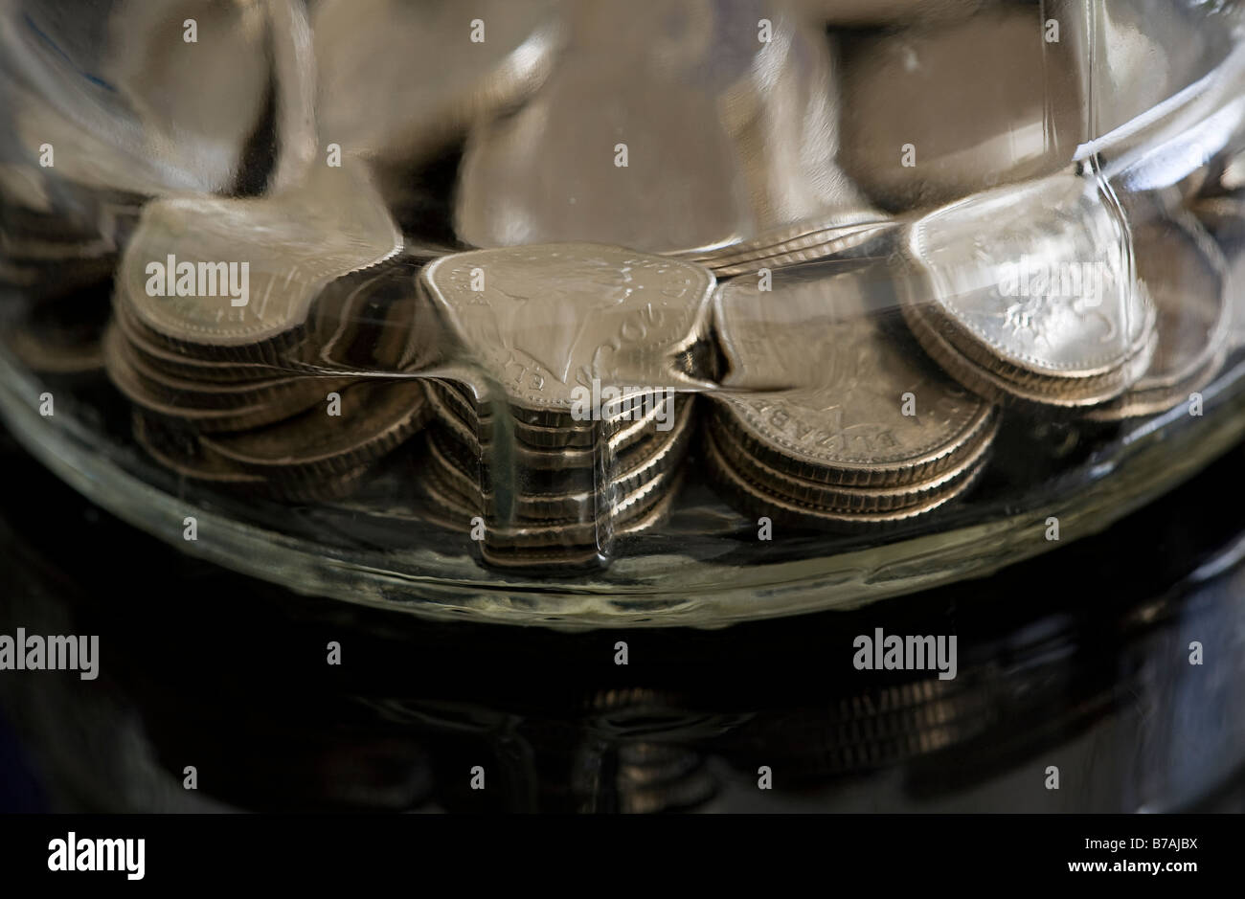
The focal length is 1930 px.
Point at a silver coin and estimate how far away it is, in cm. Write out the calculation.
Location: (567, 319)
Opposite edges: (440, 314), (706, 322)
Size in the image = sqrt((706 - 440)**2 + (322 - 314)**2) = 266 px
Actual size ~ 1.7 cm
Distance from the camera = focal length * actual size / size in the image = 1930 * 1.7 / 266 = 12.3 cm
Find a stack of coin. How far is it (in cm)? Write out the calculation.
Location: (269, 336)
Opposite edges: (185, 476), (364, 174)
Size in the image = sqrt((364 - 185)**2 + (476 - 174)**2) = 351 px
Actual size ~ 2.5 cm
Distance from the camera = focal length * actual size / size in the image = 1930 * 2.5 / 351 = 13.7 cm
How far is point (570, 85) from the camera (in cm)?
16.5
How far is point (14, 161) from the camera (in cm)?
14.6
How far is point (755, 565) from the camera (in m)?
0.135
